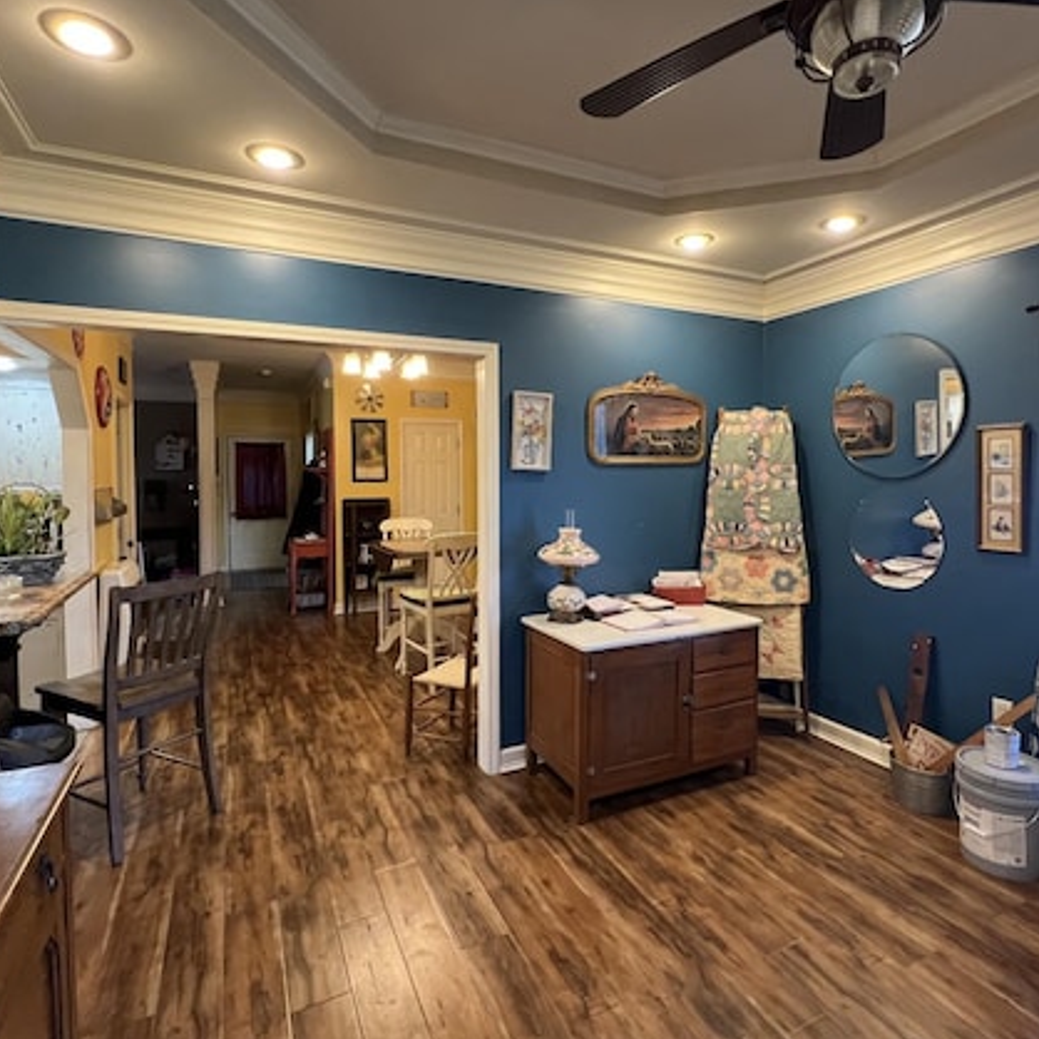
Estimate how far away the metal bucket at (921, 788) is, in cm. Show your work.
Edges: (890, 788), (953, 788)
True size ~ 26.6 cm
Size in pixels = 953 - 890 = 63 px
Focal length ~ 660 px
Distance from the camera = focal length * true size / size in pixels = 660 * 26.6 / 63 = 278.7 cm
